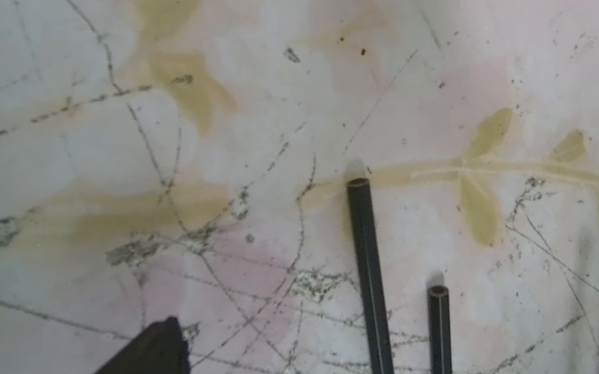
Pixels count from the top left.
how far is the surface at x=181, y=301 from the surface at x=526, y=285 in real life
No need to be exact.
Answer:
Approximately 13 cm.
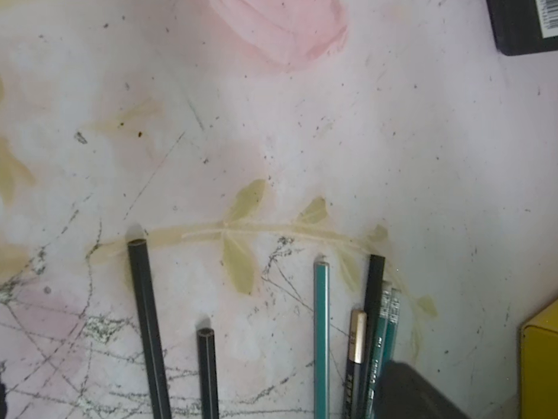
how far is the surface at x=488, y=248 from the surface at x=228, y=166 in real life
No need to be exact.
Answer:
Approximately 26 cm.
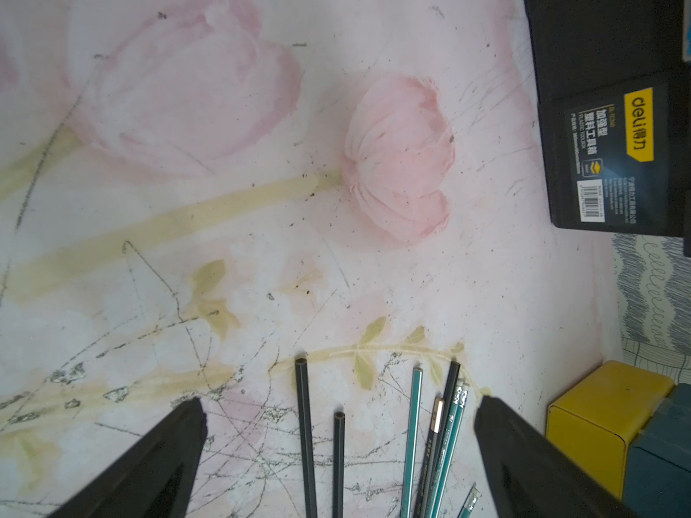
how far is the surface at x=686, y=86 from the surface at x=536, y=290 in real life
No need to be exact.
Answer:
Approximately 20 cm.
